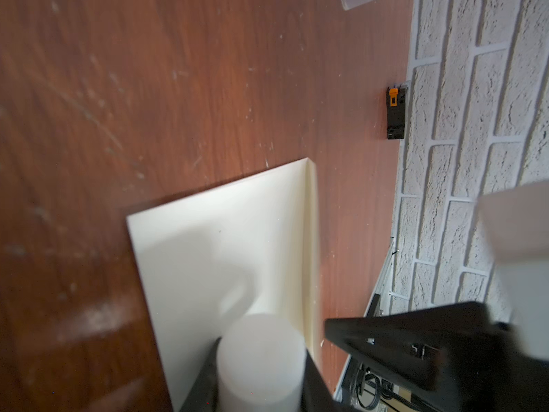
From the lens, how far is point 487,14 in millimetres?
440

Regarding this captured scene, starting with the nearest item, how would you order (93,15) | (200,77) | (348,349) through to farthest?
1. (93,15)
2. (200,77)
3. (348,349)

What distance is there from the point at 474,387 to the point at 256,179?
5.81 inches

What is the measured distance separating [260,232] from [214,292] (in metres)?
0.034

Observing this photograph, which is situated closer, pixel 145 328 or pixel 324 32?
pixel 145 328

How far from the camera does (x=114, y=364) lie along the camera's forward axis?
59 millimetres

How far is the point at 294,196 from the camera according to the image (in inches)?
5.35

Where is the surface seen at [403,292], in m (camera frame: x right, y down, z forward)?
(0.356, 0.225, 0.663)

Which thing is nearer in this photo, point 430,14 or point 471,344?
point 471,344

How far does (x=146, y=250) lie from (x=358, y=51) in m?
0.230

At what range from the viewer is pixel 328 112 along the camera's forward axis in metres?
0.168

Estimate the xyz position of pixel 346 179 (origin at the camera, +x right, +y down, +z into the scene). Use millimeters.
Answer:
(67, -22, 223)

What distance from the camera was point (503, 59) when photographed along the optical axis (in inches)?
17.45

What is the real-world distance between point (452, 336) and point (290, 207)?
9.5cm

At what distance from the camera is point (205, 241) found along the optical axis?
8.1 cm

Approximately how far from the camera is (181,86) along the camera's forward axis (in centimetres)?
7.0

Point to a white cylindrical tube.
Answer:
(261, 356)

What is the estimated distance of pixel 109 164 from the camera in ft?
0.179
